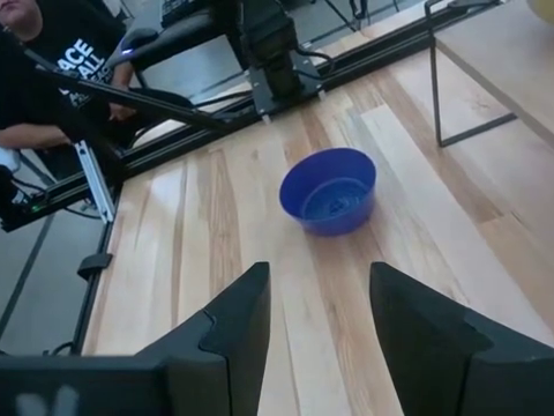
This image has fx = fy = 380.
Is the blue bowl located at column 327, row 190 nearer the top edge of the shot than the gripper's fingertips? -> yes
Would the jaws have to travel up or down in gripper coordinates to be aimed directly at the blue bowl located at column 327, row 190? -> down
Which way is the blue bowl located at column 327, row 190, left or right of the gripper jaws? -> right
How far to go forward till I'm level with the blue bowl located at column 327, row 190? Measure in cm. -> 37.8
